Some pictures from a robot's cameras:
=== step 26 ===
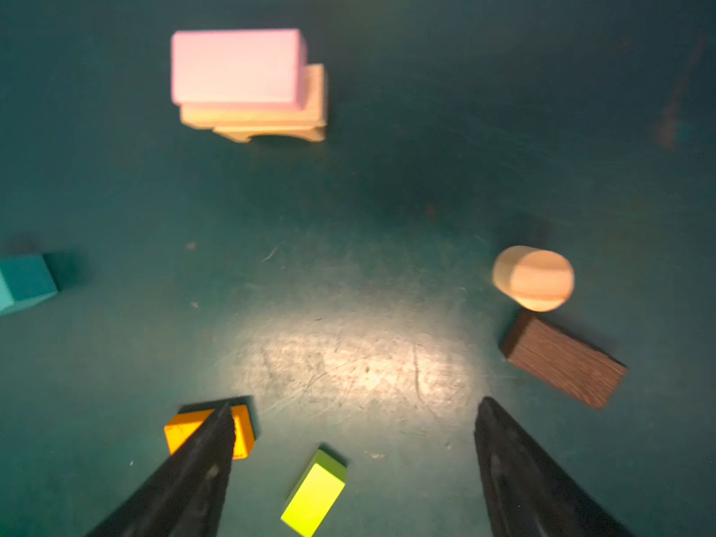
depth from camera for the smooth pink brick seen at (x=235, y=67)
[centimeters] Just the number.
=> 13.6
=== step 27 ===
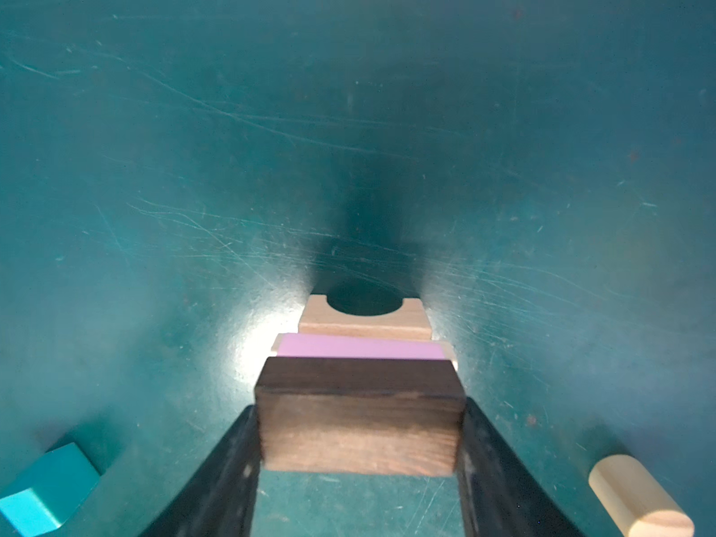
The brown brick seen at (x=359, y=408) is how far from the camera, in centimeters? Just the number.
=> 8.6
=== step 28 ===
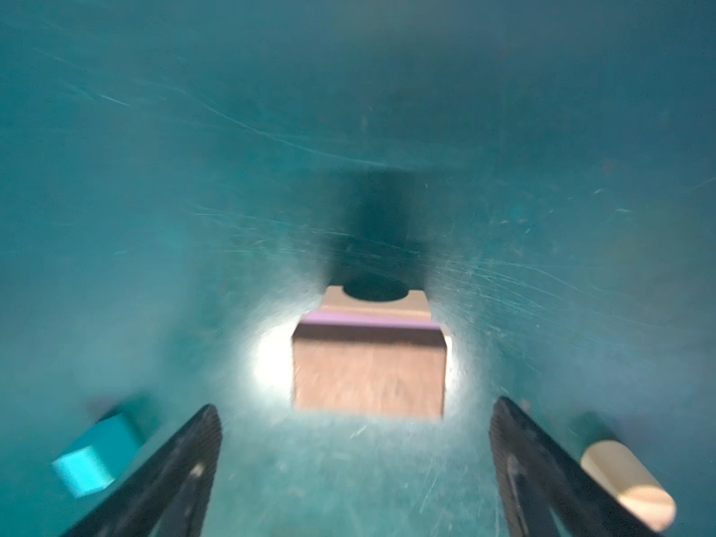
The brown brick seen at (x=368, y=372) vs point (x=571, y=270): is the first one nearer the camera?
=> yes
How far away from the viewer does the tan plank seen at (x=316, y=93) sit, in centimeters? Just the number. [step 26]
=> 14.5
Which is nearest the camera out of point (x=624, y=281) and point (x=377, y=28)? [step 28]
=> point (x=377, y=28)
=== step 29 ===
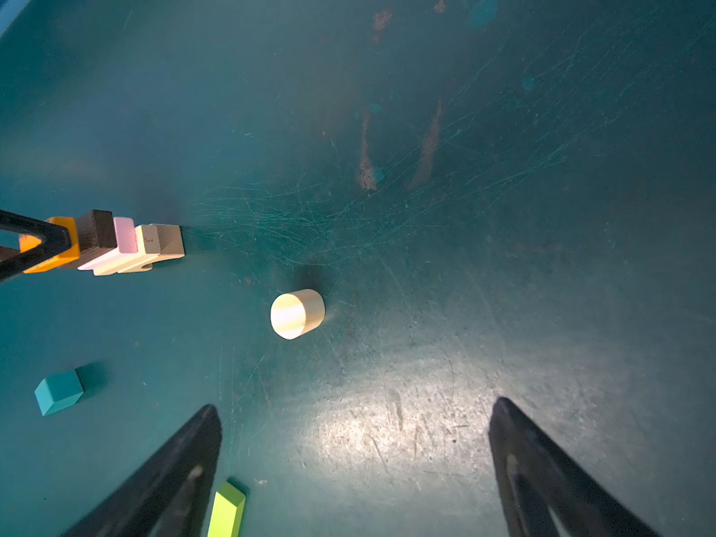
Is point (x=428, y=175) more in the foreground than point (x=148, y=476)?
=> no
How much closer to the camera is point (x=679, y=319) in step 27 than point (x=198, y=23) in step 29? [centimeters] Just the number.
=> 10.8
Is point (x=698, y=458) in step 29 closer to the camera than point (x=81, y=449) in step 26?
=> yes
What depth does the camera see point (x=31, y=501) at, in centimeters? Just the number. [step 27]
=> 17.6
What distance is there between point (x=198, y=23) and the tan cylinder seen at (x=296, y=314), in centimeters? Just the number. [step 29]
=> 27.9
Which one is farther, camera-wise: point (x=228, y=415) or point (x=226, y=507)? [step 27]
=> point (x=228, y=415)
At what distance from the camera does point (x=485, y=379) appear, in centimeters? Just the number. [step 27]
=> 17.6
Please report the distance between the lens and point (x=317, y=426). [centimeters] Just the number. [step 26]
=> 22.3
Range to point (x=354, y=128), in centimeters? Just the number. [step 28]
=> 16.0
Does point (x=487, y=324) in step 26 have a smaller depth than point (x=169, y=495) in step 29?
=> no
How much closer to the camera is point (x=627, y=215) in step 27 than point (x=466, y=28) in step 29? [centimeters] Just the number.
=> 4.7
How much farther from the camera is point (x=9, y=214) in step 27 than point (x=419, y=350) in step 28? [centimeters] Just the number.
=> 3.8
